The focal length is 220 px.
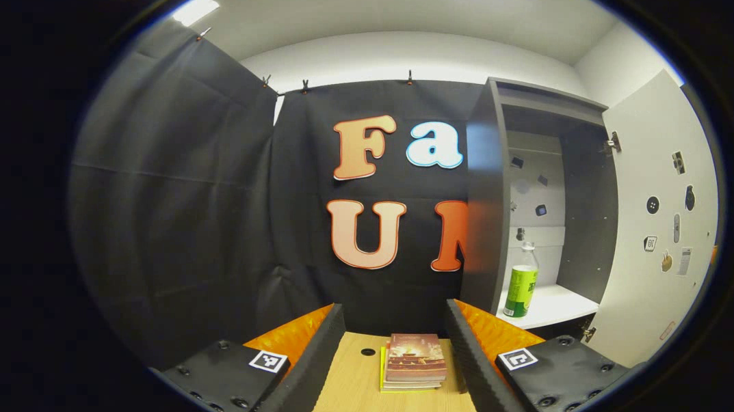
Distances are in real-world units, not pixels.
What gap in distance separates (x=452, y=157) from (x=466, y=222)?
308mm

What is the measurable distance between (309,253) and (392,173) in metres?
0.575

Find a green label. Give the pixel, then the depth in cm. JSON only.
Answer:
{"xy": [521, 281], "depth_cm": 36.5}

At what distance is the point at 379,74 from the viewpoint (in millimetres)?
1054

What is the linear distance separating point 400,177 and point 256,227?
65.7 cm

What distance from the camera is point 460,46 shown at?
3.330 feet

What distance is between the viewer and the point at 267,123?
3.116ft

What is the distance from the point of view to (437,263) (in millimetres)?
798

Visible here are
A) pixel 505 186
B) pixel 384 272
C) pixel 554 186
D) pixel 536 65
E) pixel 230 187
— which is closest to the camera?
pixel 505 186

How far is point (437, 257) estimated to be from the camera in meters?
0.805

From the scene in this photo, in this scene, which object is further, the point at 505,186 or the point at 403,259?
the point at 403,259

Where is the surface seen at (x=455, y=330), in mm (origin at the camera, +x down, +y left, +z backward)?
(87, -52, -106)

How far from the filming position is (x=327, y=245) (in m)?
0.969

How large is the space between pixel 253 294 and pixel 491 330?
0.931 m

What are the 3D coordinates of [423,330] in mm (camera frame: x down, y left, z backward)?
(629, -230, -802)

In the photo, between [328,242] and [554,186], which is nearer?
[554,186]

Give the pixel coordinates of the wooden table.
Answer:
(353, 402)

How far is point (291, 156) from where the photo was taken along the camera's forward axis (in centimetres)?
101.2

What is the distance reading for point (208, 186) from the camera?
2.042ft

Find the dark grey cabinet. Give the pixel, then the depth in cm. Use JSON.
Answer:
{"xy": [482, 217], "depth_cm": 49.1}
